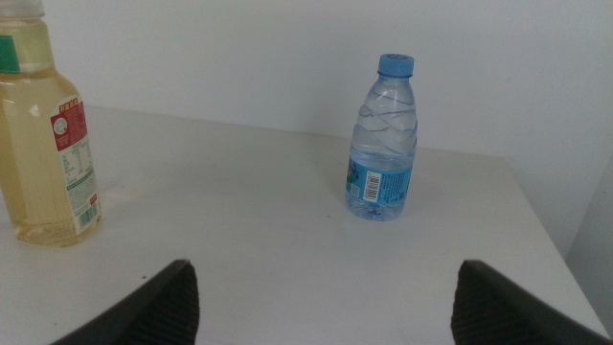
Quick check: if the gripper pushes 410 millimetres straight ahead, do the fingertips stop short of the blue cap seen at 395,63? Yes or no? no
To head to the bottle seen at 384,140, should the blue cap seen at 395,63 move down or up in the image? down
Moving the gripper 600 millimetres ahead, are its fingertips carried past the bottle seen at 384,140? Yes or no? yes
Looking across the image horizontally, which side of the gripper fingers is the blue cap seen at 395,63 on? right
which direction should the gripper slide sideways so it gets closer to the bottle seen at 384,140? right
